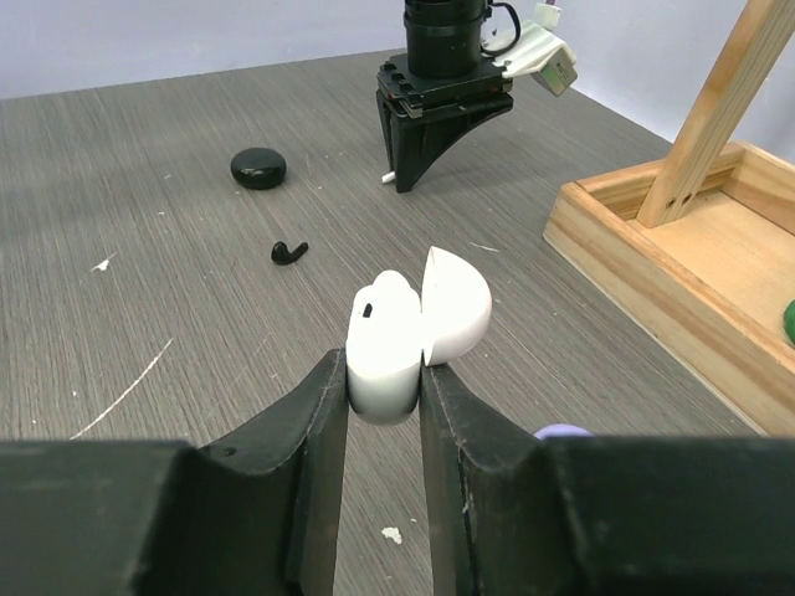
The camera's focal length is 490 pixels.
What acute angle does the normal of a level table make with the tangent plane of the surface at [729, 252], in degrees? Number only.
89
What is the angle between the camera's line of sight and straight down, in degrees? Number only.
45
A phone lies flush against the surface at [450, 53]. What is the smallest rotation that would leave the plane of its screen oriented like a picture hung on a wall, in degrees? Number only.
4
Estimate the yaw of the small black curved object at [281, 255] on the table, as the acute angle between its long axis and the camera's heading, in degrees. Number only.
47
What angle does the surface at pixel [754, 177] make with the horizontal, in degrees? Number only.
86
